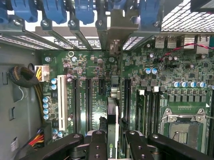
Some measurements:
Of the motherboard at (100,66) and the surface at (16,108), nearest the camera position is the surface at (16,108).
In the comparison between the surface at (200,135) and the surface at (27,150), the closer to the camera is the surface at (27,150).
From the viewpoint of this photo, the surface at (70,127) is 21.6 centimeters away.
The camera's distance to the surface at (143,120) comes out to 19.4 centimeters.
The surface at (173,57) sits 19.4 centimeters from the camera.
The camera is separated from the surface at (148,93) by 20.7 centimeters.
